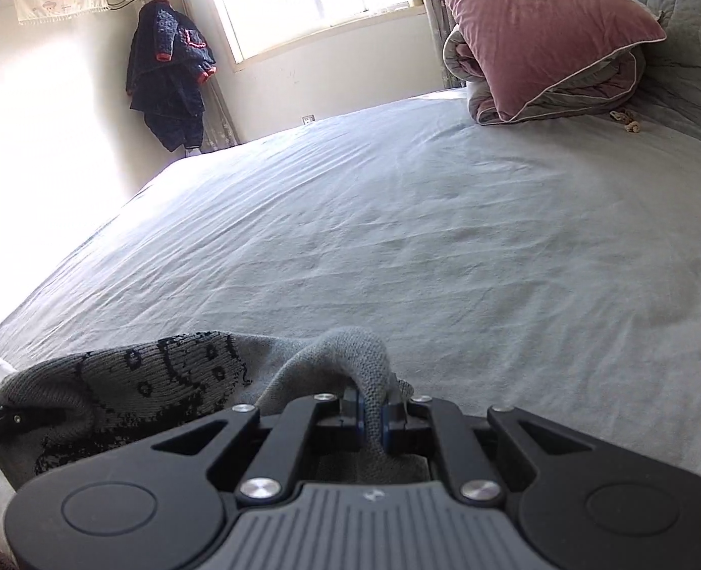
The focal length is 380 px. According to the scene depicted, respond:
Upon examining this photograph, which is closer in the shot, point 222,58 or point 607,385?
point 607,385

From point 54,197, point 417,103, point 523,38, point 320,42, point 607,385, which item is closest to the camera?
point 607,385

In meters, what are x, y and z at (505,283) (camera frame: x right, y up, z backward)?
(0.156, 0.002, -0.355)

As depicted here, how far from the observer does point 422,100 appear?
1.26 metres

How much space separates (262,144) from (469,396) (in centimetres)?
143.2

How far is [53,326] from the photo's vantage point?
2.192ft

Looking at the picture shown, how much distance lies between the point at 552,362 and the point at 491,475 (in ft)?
0.80

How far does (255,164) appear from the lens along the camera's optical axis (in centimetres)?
117.1

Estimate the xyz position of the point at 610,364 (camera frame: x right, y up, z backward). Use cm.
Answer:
(20.2, -6.2, -23.7)

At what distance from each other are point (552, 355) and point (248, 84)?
109.41 inches

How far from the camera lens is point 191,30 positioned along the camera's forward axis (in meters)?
2.03

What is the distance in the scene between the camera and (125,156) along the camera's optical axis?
2.10m

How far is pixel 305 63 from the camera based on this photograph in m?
2.27

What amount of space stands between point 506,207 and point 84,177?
234.2cm

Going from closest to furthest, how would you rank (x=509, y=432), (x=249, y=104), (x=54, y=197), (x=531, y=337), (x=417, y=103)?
(x=509, y=432) < (x=531, y=337) < (x=417, y=103) < (x=54, y=197) < (x=249, y=104)

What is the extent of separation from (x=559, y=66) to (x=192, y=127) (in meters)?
2.37

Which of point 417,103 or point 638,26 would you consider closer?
point 638,26

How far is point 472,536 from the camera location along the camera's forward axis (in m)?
0.04

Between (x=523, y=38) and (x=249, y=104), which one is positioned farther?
(x=249, y=104)

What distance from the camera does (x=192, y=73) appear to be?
6.872ft

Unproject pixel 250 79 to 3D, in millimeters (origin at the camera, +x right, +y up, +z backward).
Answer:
(-744, 1492, -2379)

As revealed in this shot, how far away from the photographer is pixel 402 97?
89.82 inches

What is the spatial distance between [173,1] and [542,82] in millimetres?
2772
